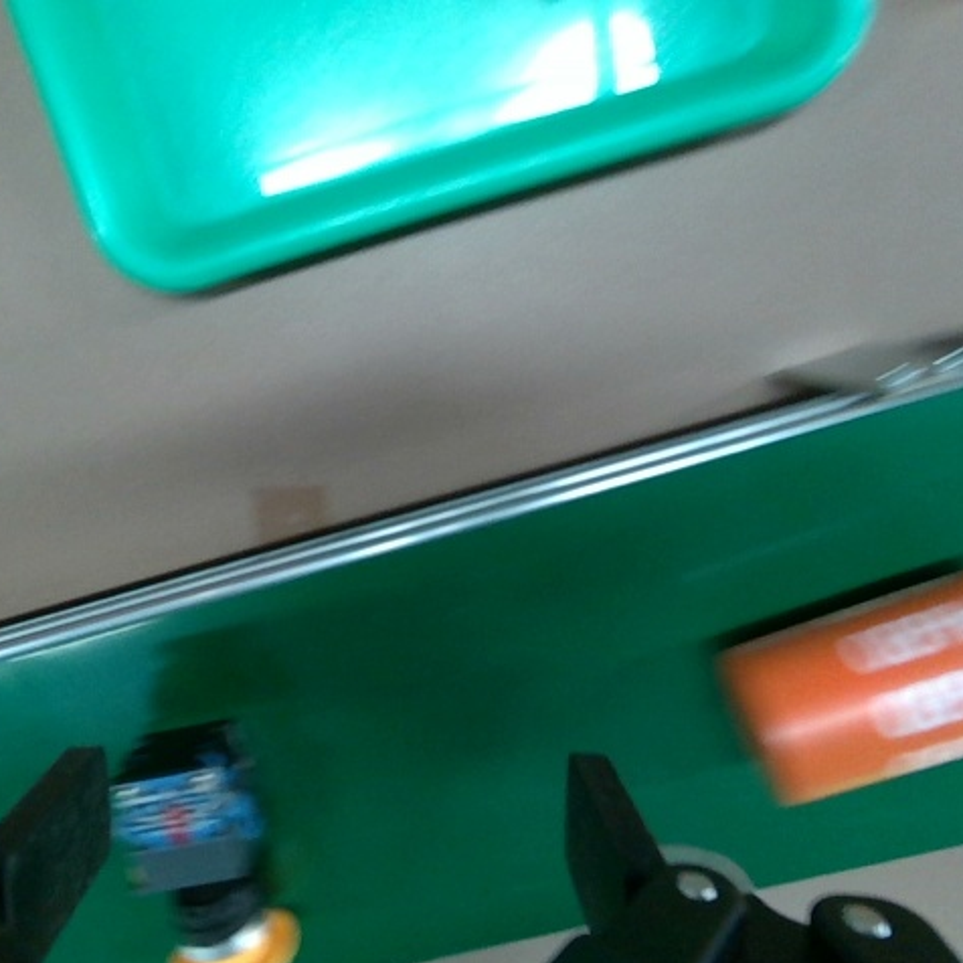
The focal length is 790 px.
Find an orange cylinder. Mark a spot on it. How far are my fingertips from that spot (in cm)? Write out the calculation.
Where the fingertips would meet: at (344, 773), depth ≈ 16.4 cm
Orange cylinder: at (887, 684), depth ≈ 21.1 cm
Ahead = object depth - fingertip depth = 21.1 - 16.4 = 4.7 cm
Right of the fingertips ≈ 14.4 cm
Down from the fingertips ≈ -0.7 cm
Straight-line distance = √(ahead² + right² + down²) = √(4.7² + 14.4² + (-0.7)²) = 15.2 cm
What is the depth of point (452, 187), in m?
0.251
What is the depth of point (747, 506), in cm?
22.7
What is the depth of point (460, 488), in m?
0.299
